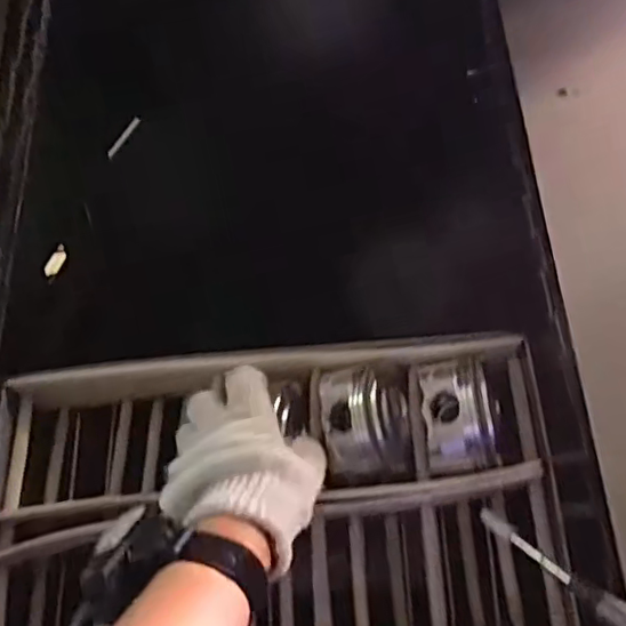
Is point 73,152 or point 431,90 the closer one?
point 431,90

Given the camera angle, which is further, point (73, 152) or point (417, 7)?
point (73, 152)

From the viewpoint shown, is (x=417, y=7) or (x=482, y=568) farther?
(x=417, y=7)

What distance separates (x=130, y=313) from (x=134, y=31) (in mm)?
644

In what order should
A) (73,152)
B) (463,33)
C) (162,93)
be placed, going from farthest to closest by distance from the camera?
(73,152) > (162,93) > (463,33)

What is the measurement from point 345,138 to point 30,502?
24.00 inches

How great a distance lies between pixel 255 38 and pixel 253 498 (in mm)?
663

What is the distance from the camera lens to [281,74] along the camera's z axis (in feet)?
2.913

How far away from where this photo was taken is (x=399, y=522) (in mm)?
524

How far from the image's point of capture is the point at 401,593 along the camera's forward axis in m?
0.504

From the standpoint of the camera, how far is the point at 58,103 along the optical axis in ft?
3.988

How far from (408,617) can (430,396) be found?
0.546 feet

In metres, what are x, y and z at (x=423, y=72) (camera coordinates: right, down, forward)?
(0.141, -0.308, 0.849)

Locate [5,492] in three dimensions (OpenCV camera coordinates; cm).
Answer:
(-24.3, 14.2, 52.2)

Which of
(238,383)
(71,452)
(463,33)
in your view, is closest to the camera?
(238,383)

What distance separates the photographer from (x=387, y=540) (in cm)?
52.1

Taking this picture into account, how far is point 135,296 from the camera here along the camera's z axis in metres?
1.393

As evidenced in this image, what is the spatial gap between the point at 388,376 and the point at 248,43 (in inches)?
21.67

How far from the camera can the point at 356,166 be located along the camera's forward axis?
925mm

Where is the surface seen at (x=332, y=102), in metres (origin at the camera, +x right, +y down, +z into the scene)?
(0.027, -0.284, 0.894)

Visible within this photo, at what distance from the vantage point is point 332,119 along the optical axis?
2.966ft

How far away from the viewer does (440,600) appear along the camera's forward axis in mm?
474

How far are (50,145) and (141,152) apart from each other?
0.192 m
